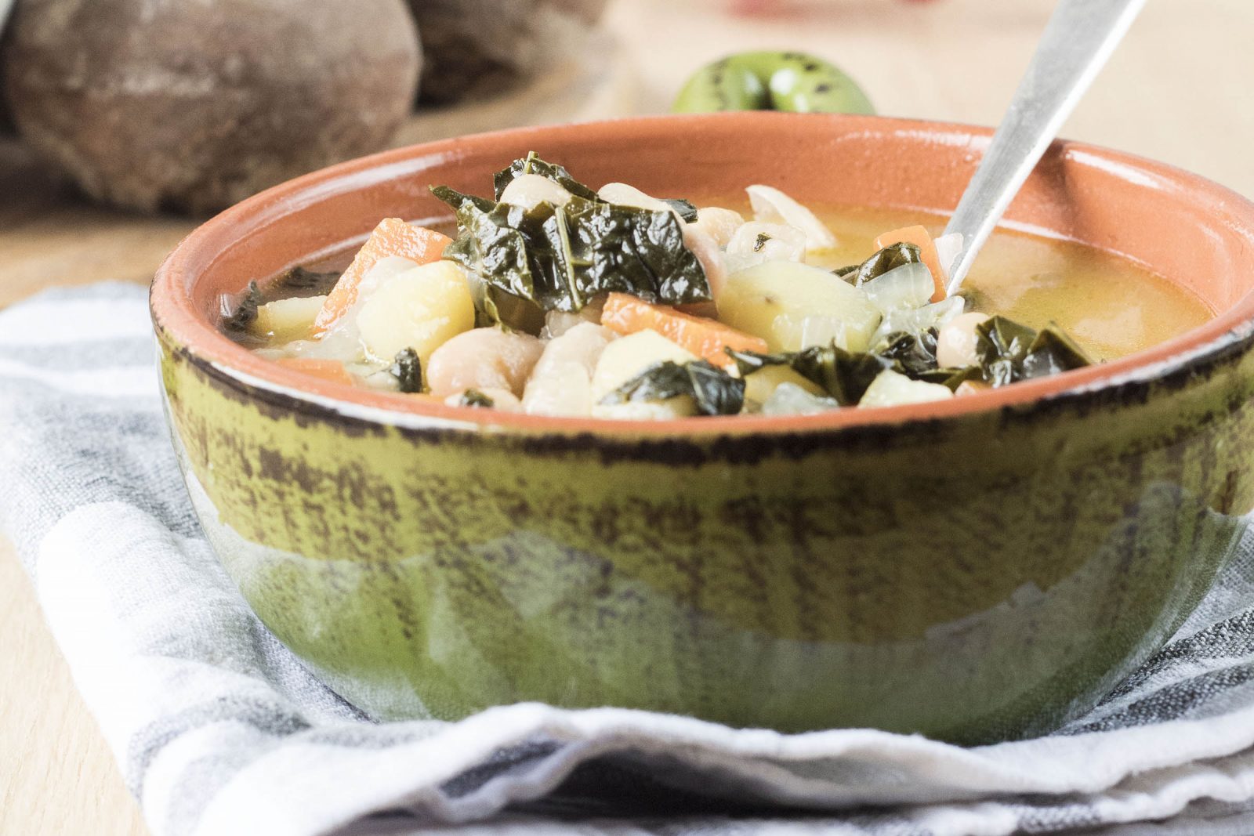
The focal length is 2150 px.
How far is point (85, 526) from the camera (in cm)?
32.0
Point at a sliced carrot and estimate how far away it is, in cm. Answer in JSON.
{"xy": [679, 327], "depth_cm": 27.7}
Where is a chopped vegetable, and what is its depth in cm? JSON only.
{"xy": [570, 250], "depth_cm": 28.8}
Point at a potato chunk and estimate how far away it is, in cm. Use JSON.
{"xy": [417, 311], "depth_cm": 28.5}
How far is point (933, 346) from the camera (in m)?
0.283
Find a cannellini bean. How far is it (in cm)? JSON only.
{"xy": [483, 361], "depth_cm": 27.2}
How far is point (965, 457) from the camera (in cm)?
23.3
